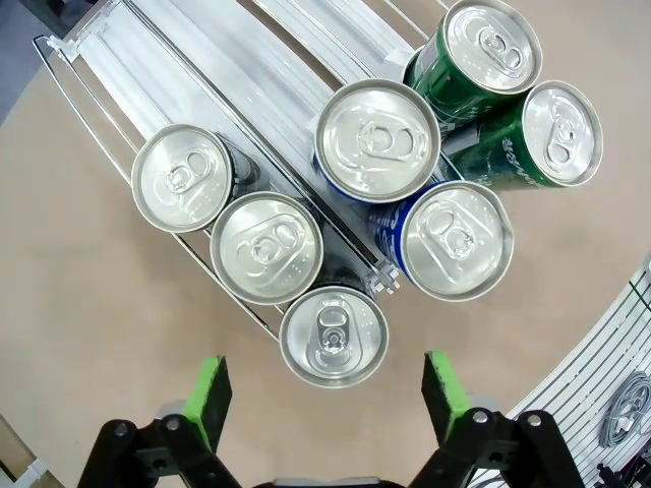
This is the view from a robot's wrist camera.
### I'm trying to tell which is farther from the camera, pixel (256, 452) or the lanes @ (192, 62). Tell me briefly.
Between pixel (256, 452) and the lanes @ (192, 62), the more distant from the lens is pixel (256, 452).

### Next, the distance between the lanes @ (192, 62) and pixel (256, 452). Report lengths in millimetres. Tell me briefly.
A string stretched from the lanes @ (192, 62) to pixel (256, 452) would measure 361 millimetres.

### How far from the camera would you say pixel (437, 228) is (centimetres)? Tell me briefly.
The estimated depth of pixel (437, 228) from the camera is 14.7 centimetres.

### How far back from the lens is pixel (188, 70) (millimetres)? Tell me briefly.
Pixel (188, 70) has a depth from the camera of 266 millimetres.

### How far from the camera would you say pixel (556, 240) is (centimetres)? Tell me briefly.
Pixel (556, 240) lies at roughly 29.0 centimetres from the camera.

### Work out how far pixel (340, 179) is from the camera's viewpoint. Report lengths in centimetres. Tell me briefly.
Pixel (340, 179) is at a depth of 14.5 centimetres.

